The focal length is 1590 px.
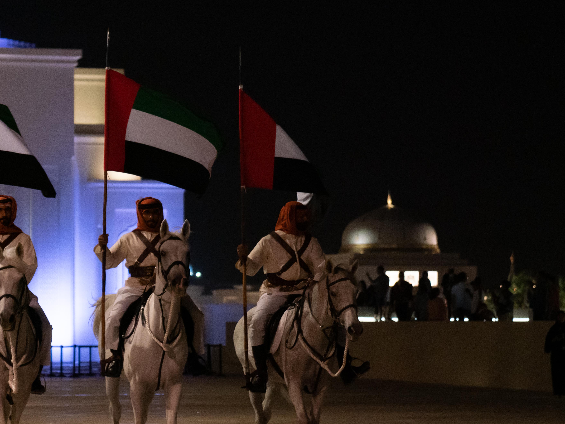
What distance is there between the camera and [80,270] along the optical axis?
4091 centimetres

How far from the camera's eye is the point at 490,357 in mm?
25848

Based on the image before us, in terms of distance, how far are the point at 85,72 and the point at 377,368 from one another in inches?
618

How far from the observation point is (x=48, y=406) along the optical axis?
795 inches

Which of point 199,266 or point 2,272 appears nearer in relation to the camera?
point 2,272

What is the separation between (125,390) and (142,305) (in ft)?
54.4

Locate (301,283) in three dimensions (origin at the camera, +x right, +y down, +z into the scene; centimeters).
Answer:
(12, 47, 1044)

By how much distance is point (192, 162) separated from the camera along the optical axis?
11612 millimetres

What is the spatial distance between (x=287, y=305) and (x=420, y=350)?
18.9 m

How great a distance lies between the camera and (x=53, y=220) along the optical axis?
4039 centimetres

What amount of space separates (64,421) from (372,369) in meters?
15.8

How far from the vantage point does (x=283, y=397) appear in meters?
23.2

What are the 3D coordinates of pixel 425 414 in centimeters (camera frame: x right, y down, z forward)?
(165, 234, 1847)

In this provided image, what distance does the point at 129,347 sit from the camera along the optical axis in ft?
32.6

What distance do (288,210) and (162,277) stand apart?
1256 millimetres

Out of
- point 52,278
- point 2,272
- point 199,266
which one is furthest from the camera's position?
point 199,266

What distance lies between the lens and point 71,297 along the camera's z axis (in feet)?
132

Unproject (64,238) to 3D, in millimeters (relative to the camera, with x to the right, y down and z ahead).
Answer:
(-5591, 667, 40520)

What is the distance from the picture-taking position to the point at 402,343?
29836mm

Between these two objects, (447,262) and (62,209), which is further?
(447,262)

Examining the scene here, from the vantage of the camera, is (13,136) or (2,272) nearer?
(2,272)

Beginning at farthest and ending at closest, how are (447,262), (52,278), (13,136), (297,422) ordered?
(447,262), (52,278), (297,422), (13,136)

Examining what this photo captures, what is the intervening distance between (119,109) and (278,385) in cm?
231
